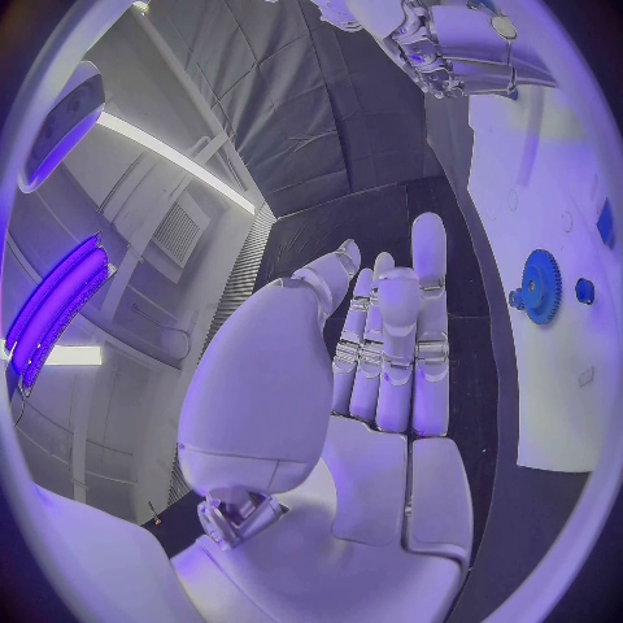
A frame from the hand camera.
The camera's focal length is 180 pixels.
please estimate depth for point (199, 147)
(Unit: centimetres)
144.4 cm
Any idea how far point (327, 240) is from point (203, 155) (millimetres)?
1648 mm
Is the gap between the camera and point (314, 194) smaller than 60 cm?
no
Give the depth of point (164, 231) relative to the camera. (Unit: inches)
47.7 in
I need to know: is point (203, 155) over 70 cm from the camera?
yes
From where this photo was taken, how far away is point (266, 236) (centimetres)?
135.4 cm
